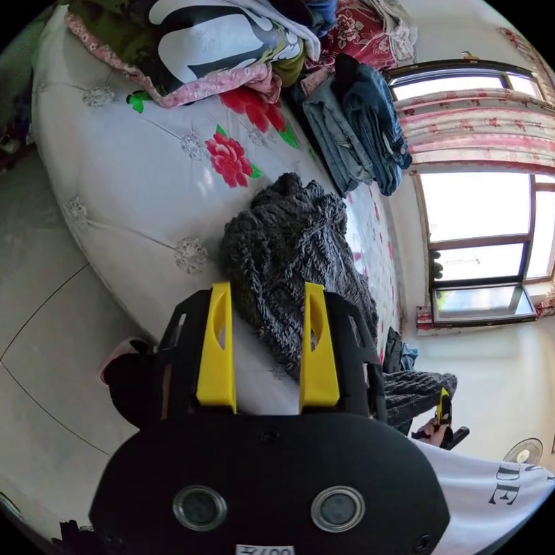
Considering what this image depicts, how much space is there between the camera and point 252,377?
0.218m

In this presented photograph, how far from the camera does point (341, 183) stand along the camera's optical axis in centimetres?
50.9

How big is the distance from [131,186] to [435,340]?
9.317 feet

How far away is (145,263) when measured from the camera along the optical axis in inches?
5.59

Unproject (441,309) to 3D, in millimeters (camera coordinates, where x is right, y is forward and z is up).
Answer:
(2076, 1947, -381)

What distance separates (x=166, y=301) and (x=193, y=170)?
0.444 ft

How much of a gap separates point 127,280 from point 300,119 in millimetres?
528

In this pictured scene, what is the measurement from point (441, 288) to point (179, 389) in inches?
112.24

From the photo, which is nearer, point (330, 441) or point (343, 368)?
point (330, 441)

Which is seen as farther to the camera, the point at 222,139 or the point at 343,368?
the point at 222,139

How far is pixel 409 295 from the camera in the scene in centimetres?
211.1

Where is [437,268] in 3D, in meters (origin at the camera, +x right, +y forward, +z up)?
(1.974, 1.951, 0.130)

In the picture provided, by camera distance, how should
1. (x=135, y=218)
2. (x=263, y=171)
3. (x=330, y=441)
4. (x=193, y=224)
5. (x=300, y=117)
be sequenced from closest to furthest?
(x=330, y=441)
(x=135, y=218)
(x=193, y=224)
(x=263, y=171)
(x=300, y=117)

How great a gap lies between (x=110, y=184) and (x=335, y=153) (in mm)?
490

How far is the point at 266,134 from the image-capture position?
292 millimetres

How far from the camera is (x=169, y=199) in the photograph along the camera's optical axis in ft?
0.511

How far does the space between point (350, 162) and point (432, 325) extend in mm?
2259

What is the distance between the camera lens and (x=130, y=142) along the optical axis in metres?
0.122

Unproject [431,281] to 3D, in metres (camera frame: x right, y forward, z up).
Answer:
(1.936, 2.018, -0.033)

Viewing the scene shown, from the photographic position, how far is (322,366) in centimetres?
7.1

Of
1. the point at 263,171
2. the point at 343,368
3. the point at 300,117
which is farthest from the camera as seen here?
the point at 300,117

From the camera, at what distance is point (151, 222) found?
145 mm
